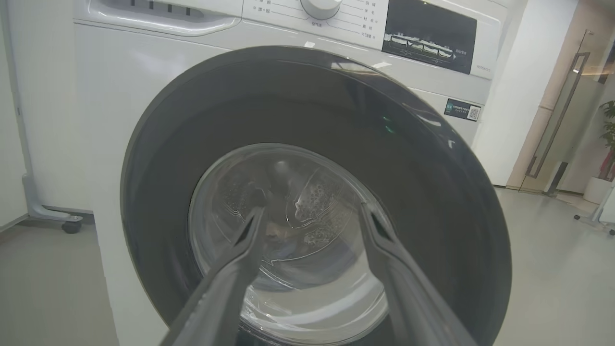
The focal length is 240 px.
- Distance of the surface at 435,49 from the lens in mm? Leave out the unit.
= 319
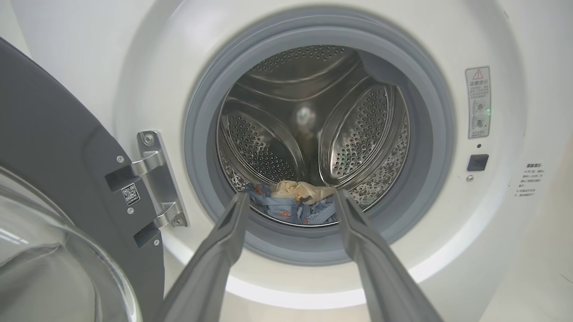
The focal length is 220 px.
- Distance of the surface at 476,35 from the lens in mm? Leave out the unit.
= 202
